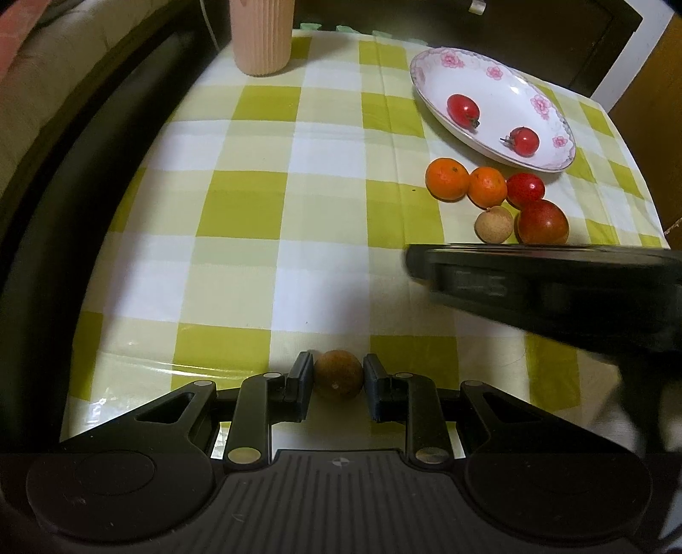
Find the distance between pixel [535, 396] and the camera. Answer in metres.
~0.176 metres
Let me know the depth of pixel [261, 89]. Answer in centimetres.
~24.3 centimetres
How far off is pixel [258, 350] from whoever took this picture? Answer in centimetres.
~16.6 centimetres
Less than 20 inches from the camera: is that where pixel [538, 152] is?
yes
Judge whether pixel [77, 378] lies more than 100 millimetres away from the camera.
yes
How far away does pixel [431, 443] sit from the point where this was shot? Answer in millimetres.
~65 millimetres
